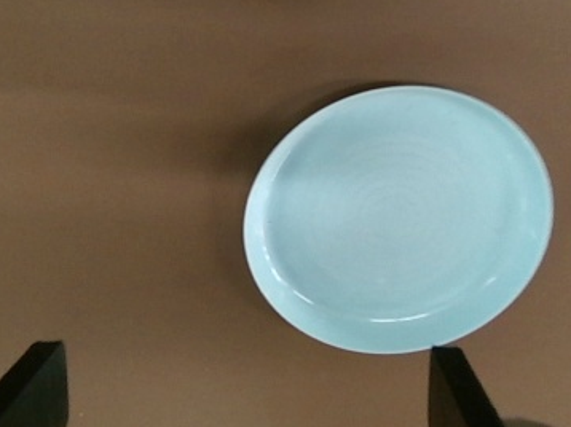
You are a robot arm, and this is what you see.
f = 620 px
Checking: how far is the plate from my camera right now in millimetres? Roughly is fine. Approximately 383 mm.
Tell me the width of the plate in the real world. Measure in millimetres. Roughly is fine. 185 mm wide.
